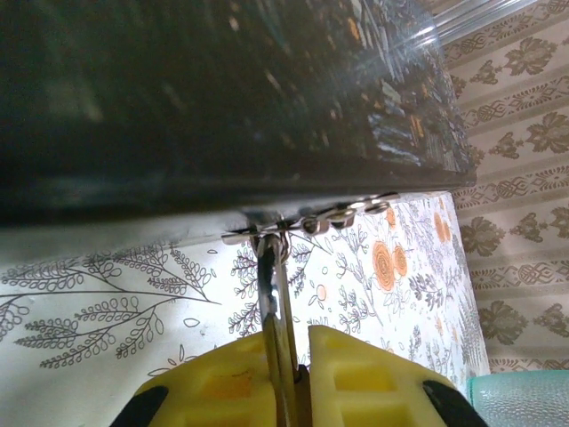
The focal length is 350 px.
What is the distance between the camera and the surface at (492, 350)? Close to 0.550 m.
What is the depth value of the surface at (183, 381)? Around 0.064 m.
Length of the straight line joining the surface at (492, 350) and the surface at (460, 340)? The distance is about 0.203 m.
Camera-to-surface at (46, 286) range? Around 0.087 m.
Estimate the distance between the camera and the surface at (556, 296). Close to 0.514 m.
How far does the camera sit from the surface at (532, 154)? It's roughly 0.556 m from the lens.
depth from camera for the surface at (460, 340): Its depth is about 0.406 m.
